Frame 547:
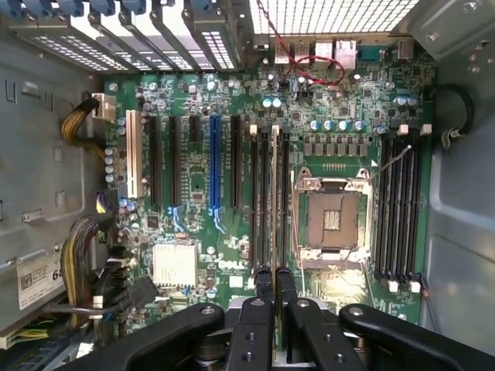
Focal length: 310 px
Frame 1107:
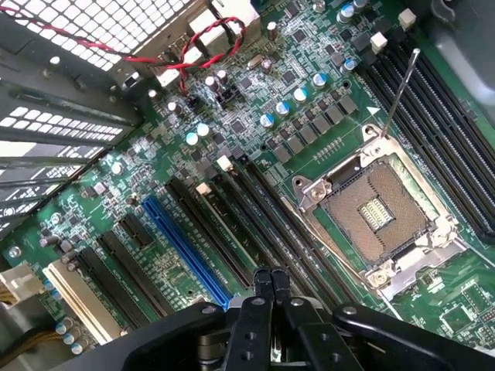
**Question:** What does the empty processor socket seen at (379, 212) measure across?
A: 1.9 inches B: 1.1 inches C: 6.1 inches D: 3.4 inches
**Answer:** A

